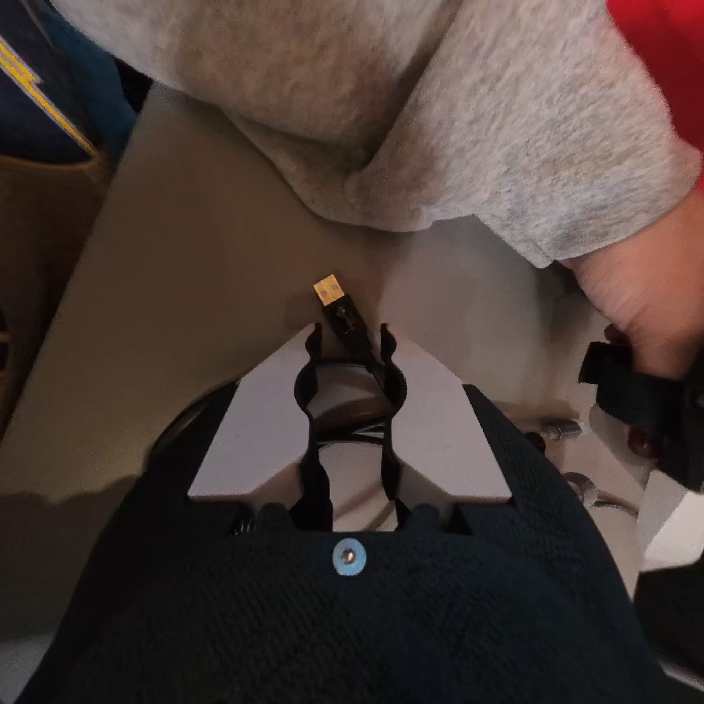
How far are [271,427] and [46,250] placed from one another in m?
0.155

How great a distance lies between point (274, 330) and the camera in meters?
0.153

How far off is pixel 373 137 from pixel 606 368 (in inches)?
5.74

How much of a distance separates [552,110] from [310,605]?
0.517ft

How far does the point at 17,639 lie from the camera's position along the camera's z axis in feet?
0.467

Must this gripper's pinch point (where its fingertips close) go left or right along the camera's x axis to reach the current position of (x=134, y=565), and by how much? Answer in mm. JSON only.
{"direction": "left", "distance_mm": 39}

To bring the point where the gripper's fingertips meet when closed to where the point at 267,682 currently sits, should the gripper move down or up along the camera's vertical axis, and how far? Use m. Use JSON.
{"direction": "down", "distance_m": 0.056}

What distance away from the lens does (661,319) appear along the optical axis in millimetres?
117

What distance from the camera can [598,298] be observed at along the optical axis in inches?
5.39

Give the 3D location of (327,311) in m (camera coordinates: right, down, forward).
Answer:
(-0.012, -0.021, 0.150)

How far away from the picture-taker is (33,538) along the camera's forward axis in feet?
0.455

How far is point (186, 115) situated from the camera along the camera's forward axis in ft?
0.434

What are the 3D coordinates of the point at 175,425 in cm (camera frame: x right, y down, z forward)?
(-8.7, 3.6, 14.6)

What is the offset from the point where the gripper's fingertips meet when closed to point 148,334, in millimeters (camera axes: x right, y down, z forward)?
(-96, 5, -14)

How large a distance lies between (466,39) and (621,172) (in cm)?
7.5

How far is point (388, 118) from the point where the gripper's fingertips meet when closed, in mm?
87

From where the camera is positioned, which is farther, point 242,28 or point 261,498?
point 242,28

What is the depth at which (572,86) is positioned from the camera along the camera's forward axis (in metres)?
0.100

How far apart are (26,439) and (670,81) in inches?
13.29

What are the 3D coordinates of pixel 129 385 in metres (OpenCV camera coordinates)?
(-0.106, 0.016, 0.140)

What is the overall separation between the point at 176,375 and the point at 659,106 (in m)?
0.220

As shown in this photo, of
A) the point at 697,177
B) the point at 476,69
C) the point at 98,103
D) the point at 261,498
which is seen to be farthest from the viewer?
the point at 98,103

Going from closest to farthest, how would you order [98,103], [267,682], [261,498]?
[267,682], [261,498], [98,103]

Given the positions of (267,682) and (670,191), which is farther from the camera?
(670,191)

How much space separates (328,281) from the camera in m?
0.149

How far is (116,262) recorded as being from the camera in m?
0.133
